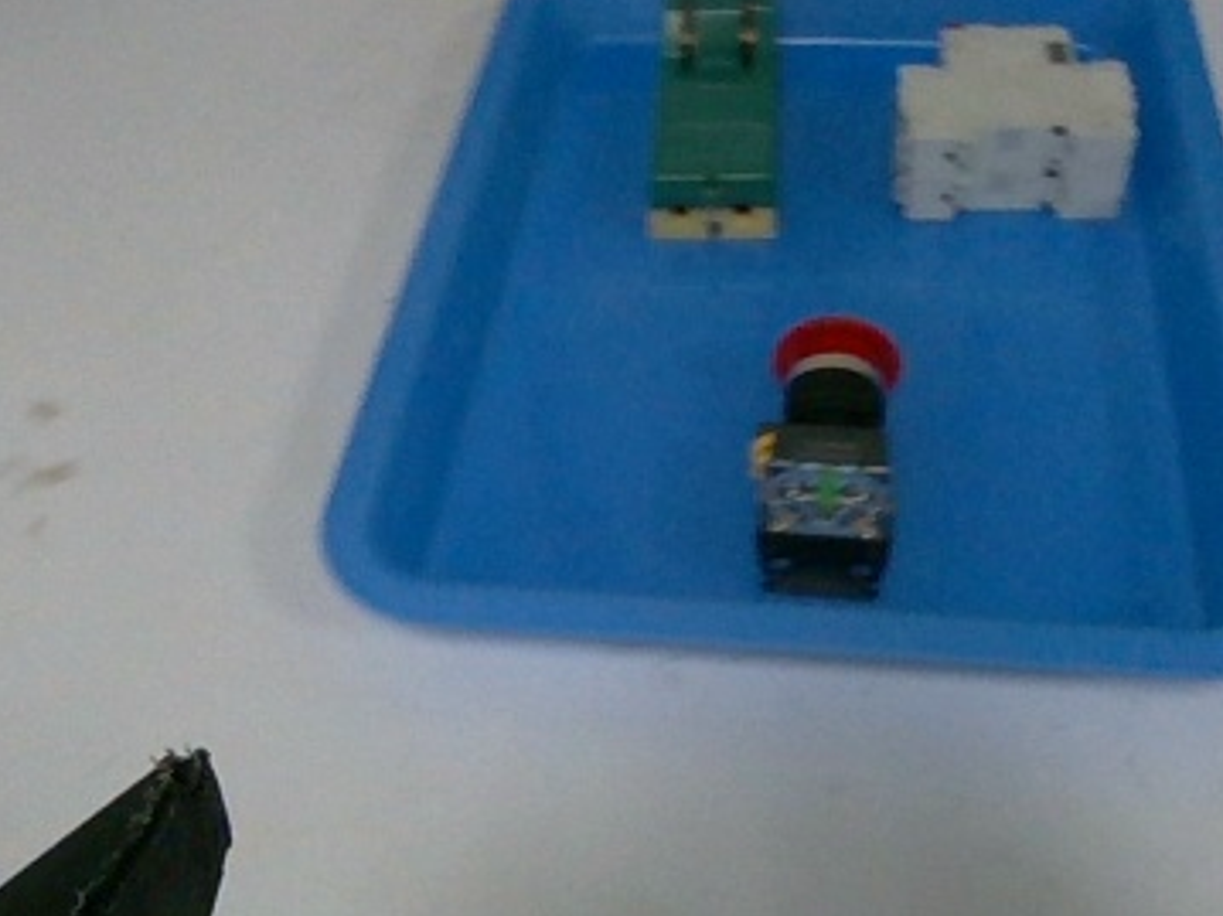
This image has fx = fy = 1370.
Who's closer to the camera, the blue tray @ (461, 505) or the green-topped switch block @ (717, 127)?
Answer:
blue tray
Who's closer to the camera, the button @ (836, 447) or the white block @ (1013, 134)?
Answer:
button
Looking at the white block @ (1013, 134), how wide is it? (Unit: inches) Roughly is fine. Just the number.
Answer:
3
